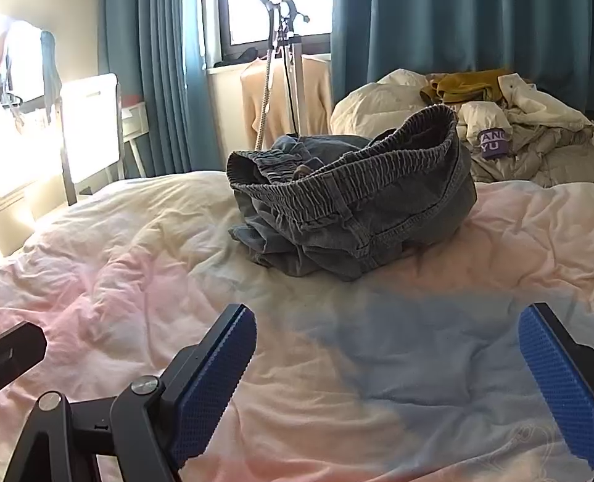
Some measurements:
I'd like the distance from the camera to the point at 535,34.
43.3 in

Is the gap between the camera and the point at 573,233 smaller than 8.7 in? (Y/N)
N

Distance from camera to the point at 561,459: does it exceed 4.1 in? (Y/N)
Y

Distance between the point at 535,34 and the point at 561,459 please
60.3 in

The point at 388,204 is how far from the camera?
16.2 in

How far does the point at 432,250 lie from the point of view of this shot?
18.3 in

